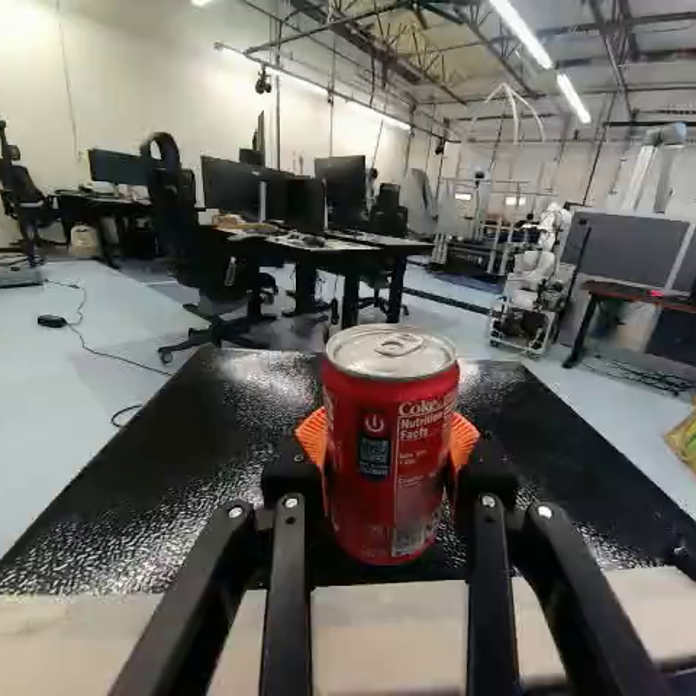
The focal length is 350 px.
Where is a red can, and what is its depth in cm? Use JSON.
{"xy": [389, 373], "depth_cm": 13.3}
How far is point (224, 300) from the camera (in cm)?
195.6
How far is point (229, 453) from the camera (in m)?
0.310
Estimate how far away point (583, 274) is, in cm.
308.7
